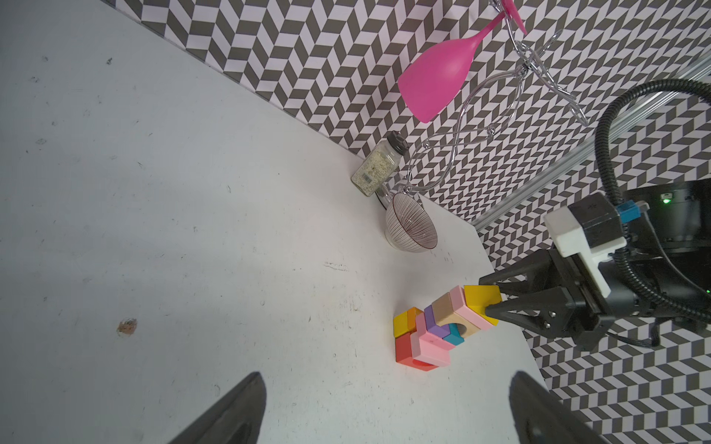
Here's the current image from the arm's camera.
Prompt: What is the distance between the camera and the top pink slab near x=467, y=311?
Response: around 29.1 cm

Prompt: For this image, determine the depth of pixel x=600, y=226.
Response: around 20.4 cm

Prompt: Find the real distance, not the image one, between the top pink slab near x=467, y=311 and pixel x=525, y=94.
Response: around 53.8 cm

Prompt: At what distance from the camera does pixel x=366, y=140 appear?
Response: around 57.1 cm

